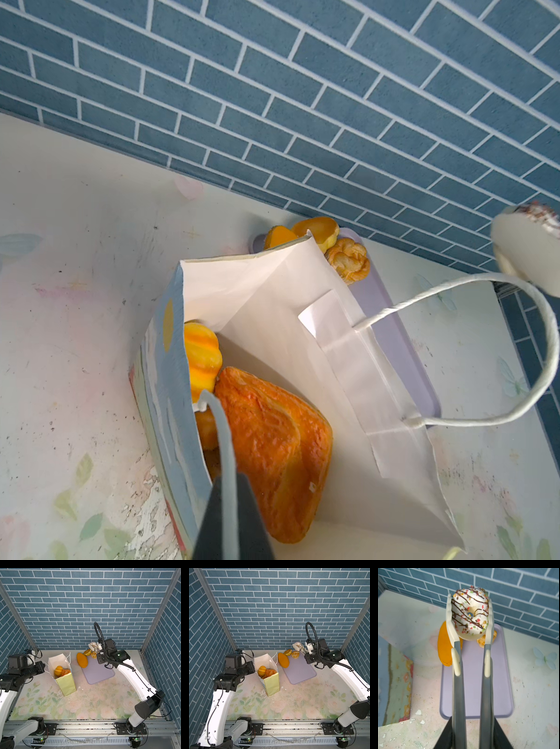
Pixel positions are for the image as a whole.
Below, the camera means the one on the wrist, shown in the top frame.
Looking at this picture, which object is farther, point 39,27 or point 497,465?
point 497,465

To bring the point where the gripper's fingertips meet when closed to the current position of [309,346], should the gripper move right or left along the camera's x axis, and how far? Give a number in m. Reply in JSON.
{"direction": "right", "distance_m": 0.037}

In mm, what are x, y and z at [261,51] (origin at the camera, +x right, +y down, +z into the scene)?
(-30, -287, 451)

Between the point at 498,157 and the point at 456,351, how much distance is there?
0.352 meters

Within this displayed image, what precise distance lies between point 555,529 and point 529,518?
0.070 m

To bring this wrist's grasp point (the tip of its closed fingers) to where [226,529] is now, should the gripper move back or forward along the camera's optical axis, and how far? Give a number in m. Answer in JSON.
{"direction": "back", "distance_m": 0.022}

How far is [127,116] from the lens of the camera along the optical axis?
19.81 inches

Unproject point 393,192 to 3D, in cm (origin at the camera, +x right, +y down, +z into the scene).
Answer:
(21.4, -15.6, 67.3)

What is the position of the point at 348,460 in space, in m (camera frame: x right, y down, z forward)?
(0.051, 0.129, 0.242)

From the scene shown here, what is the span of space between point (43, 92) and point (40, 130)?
0.169 ft

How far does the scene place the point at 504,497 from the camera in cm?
59.8

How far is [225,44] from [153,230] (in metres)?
0.260

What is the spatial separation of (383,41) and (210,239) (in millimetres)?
346

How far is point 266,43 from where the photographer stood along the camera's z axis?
44.3 cm

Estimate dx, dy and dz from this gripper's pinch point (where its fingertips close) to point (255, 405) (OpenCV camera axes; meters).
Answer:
(-0.005, 0.039, 0.163)

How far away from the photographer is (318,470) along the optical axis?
0.816 feet

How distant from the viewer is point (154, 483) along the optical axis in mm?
336

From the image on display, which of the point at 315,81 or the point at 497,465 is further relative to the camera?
the point at 497,465

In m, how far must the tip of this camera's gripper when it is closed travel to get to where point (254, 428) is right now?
0.166

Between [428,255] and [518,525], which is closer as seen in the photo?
[518,525]

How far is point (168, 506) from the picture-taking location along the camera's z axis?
29.9cm

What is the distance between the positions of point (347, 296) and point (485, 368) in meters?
0.655

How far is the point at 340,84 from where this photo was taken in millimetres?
495

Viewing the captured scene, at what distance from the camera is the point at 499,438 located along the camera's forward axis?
0.660 m

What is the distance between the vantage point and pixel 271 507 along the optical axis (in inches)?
9.21

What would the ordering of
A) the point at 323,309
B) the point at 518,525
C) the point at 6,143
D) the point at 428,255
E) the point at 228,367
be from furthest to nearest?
the point at 428,255
the point at 518,525
the point at 6,143
the point at 228,367
the point at 323,309

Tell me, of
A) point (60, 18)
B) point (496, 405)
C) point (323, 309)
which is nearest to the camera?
point (323, 309)
